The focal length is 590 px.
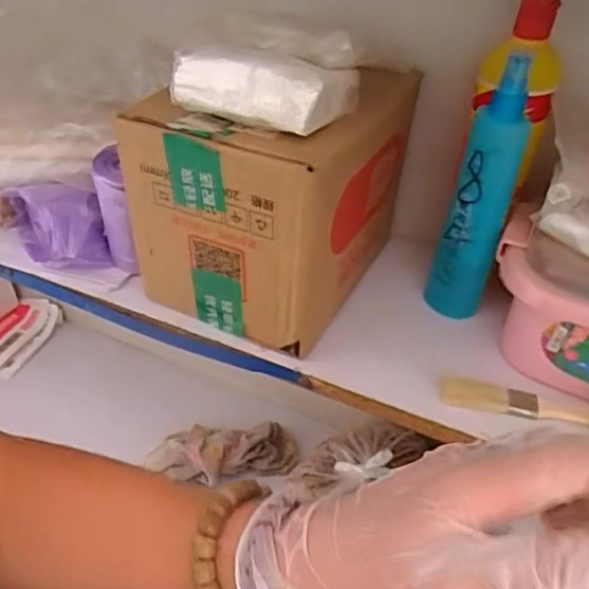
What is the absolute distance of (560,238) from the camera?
41.2cm

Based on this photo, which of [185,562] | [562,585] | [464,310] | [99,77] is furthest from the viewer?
[99,77]

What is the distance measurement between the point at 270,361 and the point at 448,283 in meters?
0.165

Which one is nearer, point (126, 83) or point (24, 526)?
point (24, 526)

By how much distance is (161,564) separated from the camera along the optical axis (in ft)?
0.857

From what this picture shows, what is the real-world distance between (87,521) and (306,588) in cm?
11.5

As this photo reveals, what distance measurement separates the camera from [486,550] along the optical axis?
0.622 feet

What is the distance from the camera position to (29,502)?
27.2 cm

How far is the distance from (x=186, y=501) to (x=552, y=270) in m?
0.295

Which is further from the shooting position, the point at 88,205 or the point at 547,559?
the point at 88,205

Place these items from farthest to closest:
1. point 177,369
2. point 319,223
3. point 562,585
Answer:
point 177,369 → point 319,223 → point 562,585

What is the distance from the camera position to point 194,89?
0.389 meters

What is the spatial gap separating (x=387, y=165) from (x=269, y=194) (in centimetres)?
14.5

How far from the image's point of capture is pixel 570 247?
41.0 centimetres

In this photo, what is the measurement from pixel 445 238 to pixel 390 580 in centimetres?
33.3

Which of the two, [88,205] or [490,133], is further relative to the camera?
[88,205]

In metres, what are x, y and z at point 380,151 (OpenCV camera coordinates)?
(0.063, -0.105, 0.456)

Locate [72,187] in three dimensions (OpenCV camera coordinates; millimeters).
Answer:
(-205, -95, 544)

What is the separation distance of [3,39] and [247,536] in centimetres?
57.7

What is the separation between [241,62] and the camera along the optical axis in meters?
0.371

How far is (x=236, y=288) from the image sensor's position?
0.450 meters

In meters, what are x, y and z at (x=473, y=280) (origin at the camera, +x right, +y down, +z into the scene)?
(0.144, -0.009, 0.489)

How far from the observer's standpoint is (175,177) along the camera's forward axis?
41.2 centimetres
